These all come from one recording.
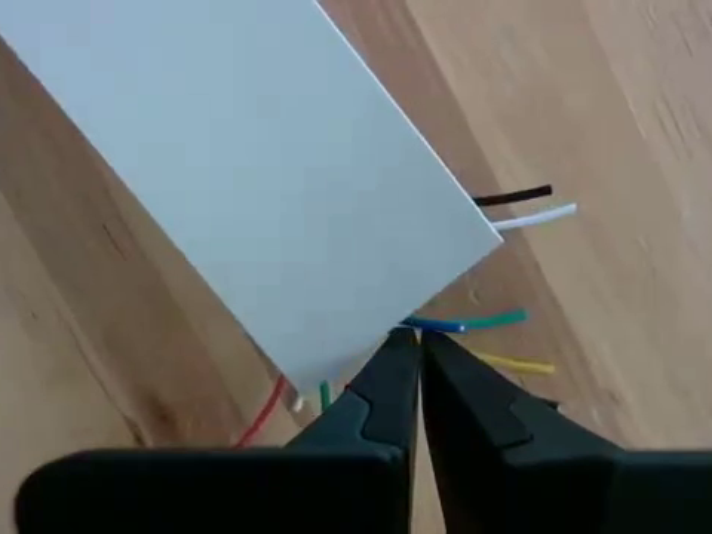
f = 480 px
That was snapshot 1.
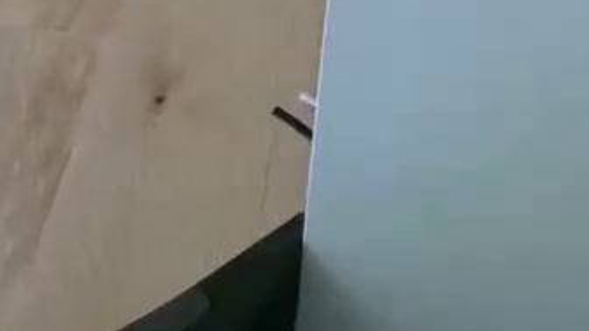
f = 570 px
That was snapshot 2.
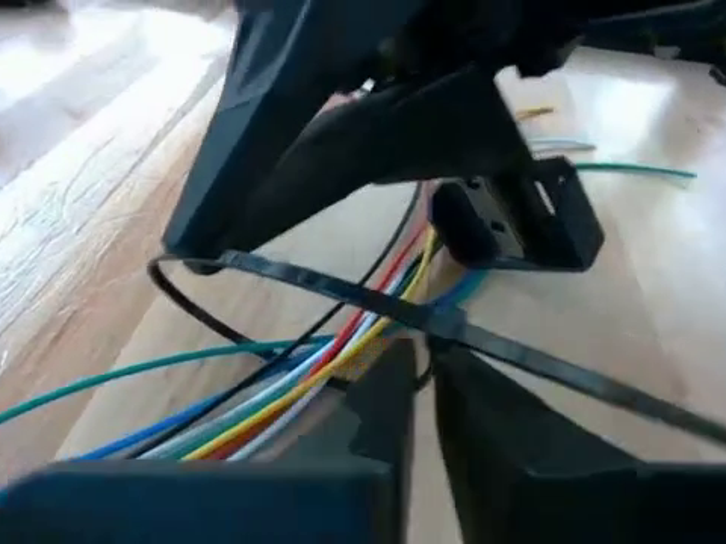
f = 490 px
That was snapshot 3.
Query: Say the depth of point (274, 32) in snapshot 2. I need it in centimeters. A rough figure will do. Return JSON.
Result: {"result_cm": 16}
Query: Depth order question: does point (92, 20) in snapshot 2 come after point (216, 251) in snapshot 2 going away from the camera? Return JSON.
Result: {"result": true}
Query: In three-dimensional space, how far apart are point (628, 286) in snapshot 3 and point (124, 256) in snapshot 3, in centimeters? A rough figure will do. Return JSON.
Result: {"result_cm": 20}
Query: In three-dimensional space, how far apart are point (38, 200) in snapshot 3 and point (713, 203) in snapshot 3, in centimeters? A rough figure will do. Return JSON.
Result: {"result_cm": 32}
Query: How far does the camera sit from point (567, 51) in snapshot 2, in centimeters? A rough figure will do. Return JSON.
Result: {"result_cm": 9}
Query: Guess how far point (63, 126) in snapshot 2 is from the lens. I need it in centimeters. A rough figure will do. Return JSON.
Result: {"result_cm": 17}
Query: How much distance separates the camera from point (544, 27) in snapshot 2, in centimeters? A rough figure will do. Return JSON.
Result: {"result_cm": 9}
